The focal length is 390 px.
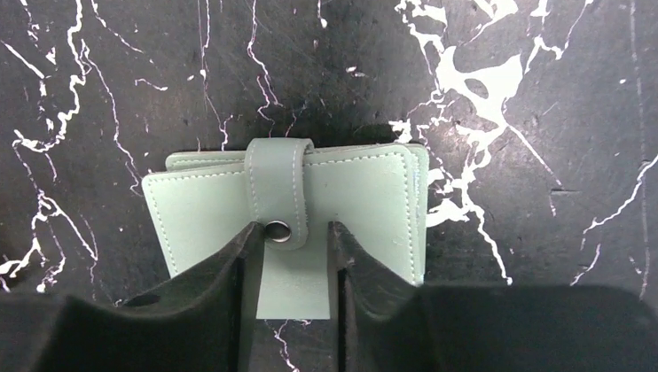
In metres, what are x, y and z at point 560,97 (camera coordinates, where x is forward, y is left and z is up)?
(0.130, -0.077, 0.029)

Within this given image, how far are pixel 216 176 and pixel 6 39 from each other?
0.324 feet

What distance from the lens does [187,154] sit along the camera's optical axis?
15.3 centimetres

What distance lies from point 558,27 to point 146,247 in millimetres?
185

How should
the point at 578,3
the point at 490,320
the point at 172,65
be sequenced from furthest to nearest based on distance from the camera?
the point at 172,65
the point at 578,3
the point at 490,320

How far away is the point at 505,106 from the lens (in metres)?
0.133

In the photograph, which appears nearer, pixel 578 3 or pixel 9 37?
pixel 578 3

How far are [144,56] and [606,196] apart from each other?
0.177 metres

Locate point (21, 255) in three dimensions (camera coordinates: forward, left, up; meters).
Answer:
(0.191, 0.160, -0.036)

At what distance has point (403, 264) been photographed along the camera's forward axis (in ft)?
0.483

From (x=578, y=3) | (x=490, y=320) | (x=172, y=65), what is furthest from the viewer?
(x=172, y=65)

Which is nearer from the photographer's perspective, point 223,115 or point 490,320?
point 490,320

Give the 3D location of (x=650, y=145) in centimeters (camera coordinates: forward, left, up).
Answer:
(13.4, -10.9, 1.4)

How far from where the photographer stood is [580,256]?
0.509 feet

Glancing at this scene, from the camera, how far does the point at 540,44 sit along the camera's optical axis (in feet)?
0.406

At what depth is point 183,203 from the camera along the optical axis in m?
0.146

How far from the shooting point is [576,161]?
0.139 metres

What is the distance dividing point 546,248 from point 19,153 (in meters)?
0.228

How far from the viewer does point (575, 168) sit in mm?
140

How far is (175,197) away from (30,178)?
0.082m

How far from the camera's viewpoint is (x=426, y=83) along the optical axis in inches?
5.22

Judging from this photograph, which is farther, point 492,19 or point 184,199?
point 184,199

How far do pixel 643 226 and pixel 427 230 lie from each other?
0.256 feet
